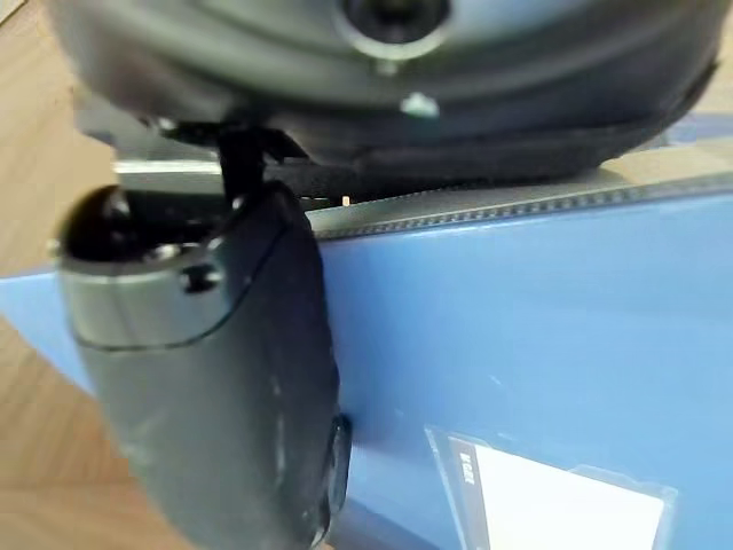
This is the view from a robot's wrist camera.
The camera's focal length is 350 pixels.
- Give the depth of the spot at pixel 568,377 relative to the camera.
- About 0.067 m.
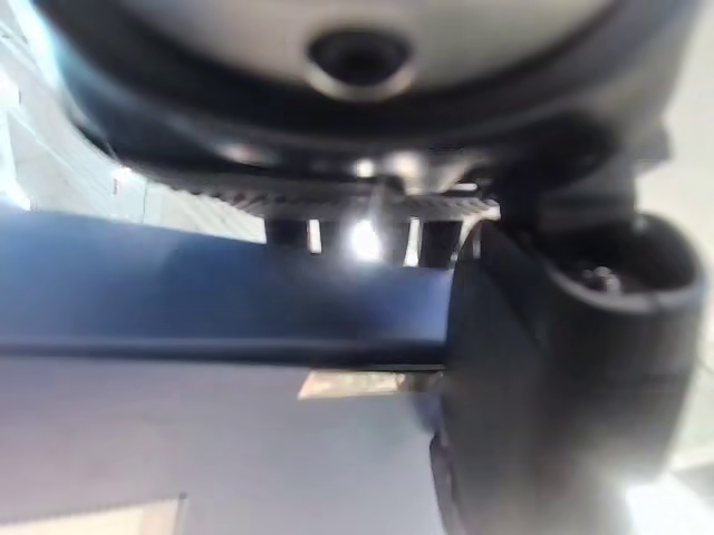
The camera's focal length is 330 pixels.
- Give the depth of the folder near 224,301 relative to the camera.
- About 0.068 m.
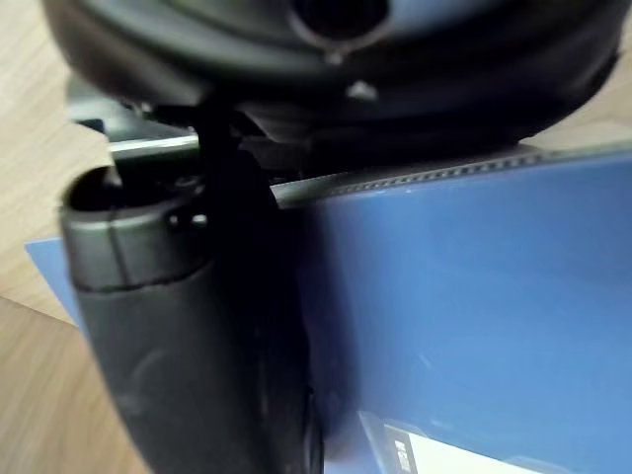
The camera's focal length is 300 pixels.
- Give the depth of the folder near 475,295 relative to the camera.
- About 0.067 m.
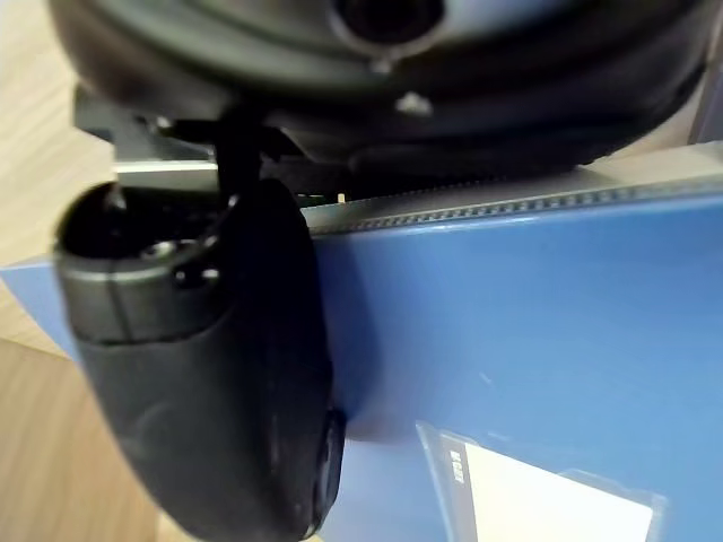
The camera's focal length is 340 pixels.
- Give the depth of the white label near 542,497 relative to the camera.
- About 0.092 m.
